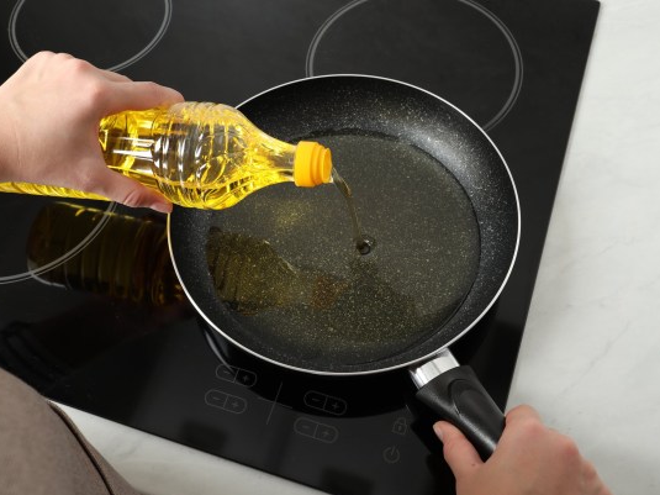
[request] distance from the pan rim seen at (399, 364) to the frying pan seen at (408, 131)? [meters] Round it.
[reply] Around 0.21 meters.
[request] Width of the pan rim greater than 0.1 meters? Yes or no?
[reply] Yes.
[request] For a two-finger grasp, how wide is the frying pan seen at (408, 131)? [meters] Round it.
[reply] Around 0.24 meters.
[request] Can you tell how far the pan rim is from the camera? [meters] Round it.
[reply] Around 0.72 meters.
